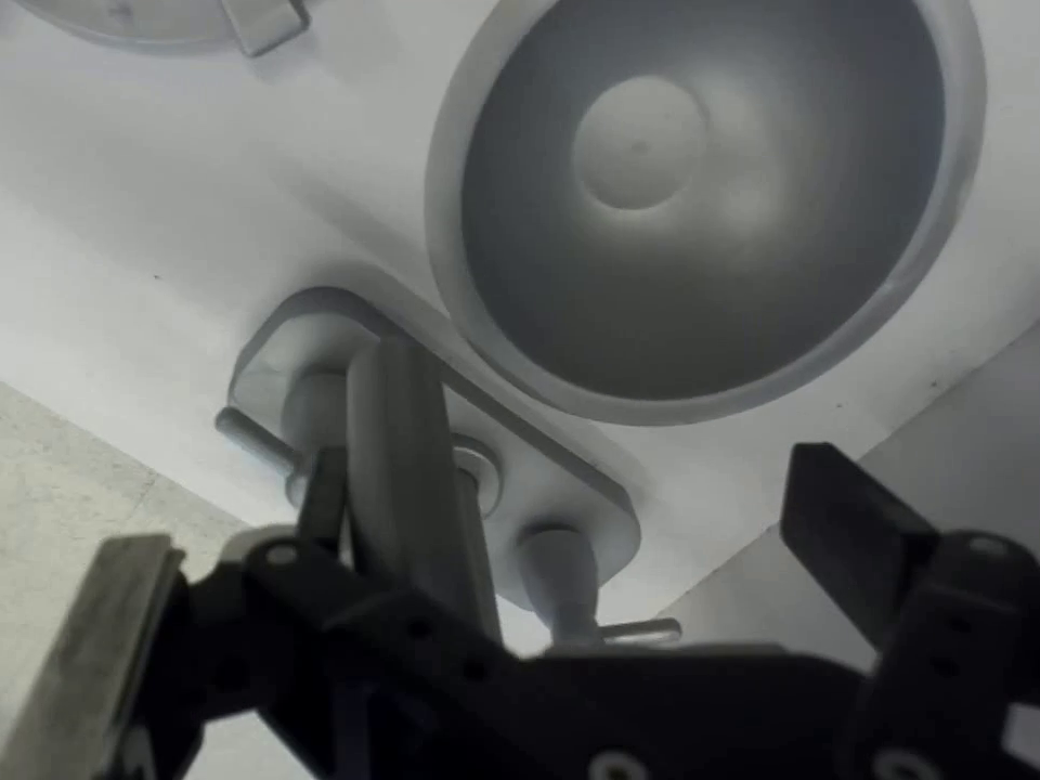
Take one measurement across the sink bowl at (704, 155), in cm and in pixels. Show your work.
Real span ≈ 15.9 cm
Edge pixels: (427, 212), (957, 212)
Span in the image = 957 − 427 = 530 px
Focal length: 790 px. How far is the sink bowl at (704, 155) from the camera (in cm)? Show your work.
Depth = focal length × real span ÷ span in the image = 790 × 15.9 ÷ 530 = 23.7 cm
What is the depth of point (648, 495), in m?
0.295
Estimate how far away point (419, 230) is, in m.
0.244
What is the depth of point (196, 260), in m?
0.247
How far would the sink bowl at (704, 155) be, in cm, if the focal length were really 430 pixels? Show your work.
Depth = focal length × real span ÷ span in the image = 430 × 15.9 ÷ 530 = 12.9 cm
